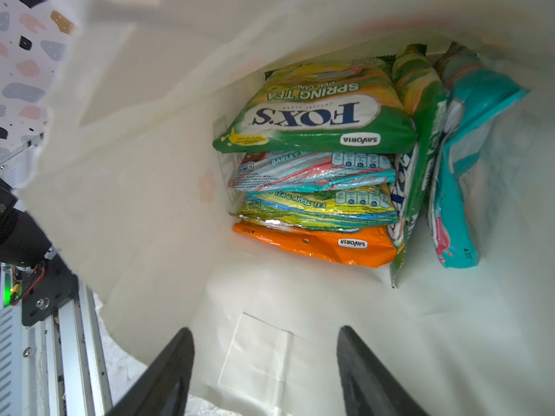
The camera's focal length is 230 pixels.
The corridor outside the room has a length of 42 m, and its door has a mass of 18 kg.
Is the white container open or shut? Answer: The white container is open.
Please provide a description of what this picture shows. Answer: The picture shows several colourful snack packets inside a white bag or similar container, with two dark gripper fingers at the bottom edge and part of a mechanical device at the left.
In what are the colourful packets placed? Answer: The packets are inside a white, bag-like container.
What depth would a depth sensor at the camera report for the orange packet seen at <316, 244>, in inches? Round it. Answer: 8 in
I'd like the distance from the camera to the surface at <440, 206>. Answer in inches. Round it. Answer: 6 in
For this photo, is the surface at <157, 340> or the snacks seen at <316, 162> closer to the camera? Answer: The surface at <157, 340>
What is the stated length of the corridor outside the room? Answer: The stated length of the corridor is 42 m.
